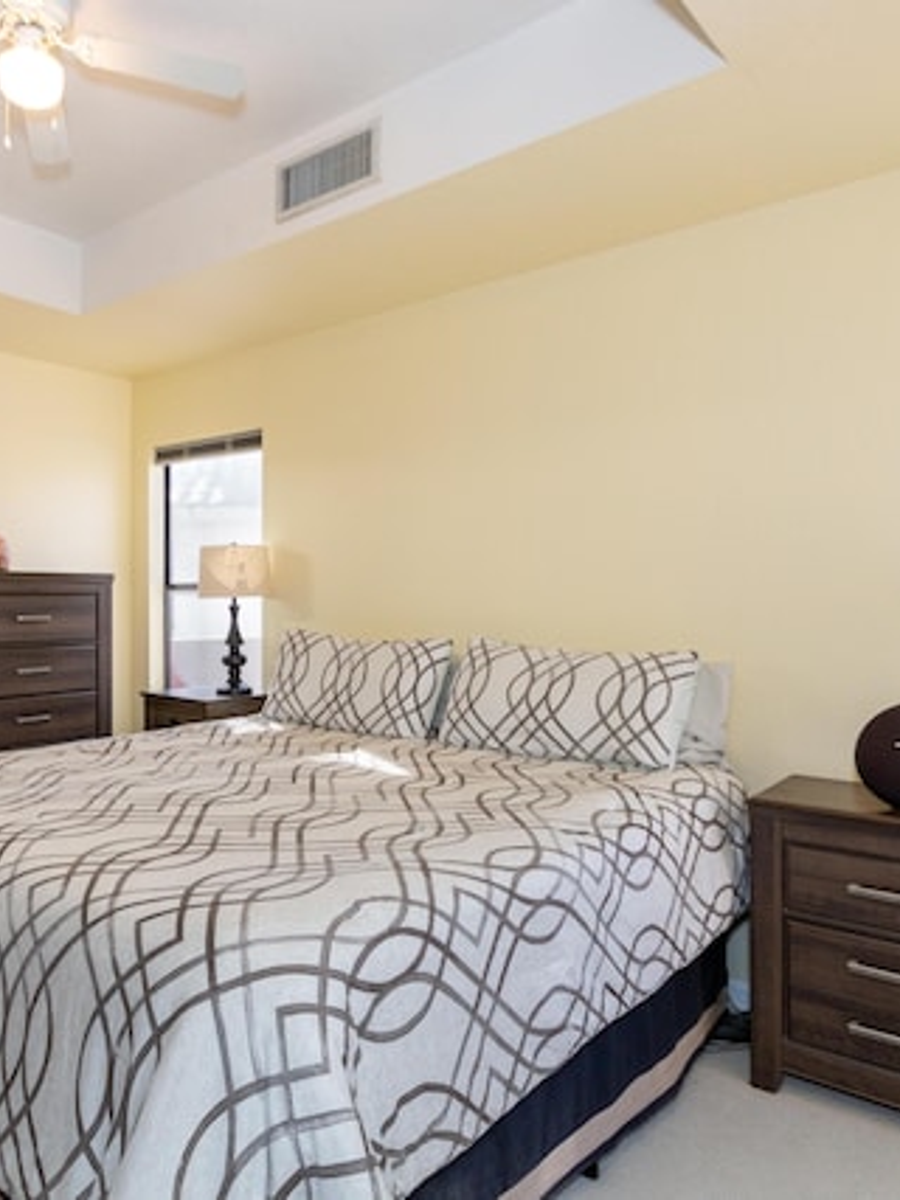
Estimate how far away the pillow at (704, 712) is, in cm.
266.6
